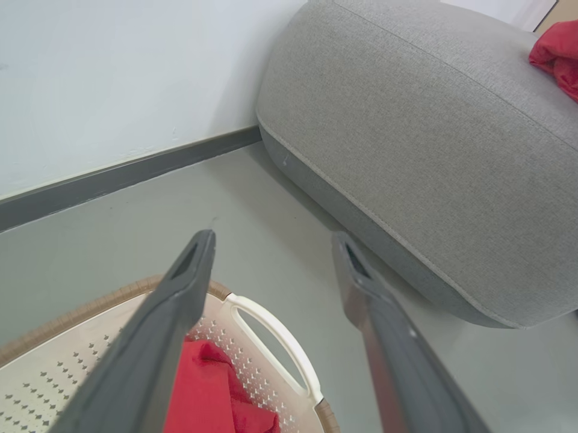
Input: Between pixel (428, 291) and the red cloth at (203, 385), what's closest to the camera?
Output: The red cloth at (203, 385) is closer to the camera.
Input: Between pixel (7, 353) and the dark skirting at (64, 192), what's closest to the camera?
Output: Pixel (7, 353) is closer to the camera.
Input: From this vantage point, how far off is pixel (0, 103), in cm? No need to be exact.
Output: Depth: 27 cm.
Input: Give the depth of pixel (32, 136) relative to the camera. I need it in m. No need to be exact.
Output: The camera is 0.31 m from pixel (32, 136).
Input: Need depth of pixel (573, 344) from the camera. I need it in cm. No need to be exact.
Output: Pixel (573, 344) sits about 59 cm away.
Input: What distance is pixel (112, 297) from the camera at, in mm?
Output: Maybe 210 mm.
